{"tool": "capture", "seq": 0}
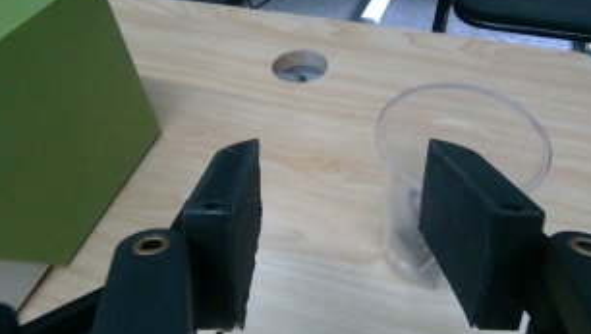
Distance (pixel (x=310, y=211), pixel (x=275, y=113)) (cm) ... 10.0
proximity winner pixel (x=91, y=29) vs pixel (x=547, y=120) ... pixel (x=91, y=29)
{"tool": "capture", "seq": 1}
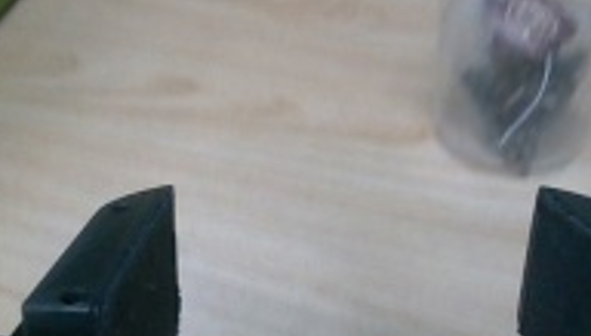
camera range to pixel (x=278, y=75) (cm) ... 24.7
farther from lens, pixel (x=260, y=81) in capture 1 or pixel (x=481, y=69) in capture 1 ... pixel (x=260, y=81) in capture 1
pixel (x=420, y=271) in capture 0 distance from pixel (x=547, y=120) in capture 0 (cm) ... 17.5
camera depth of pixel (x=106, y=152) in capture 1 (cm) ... 22.4
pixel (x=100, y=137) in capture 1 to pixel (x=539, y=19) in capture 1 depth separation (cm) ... 6.2
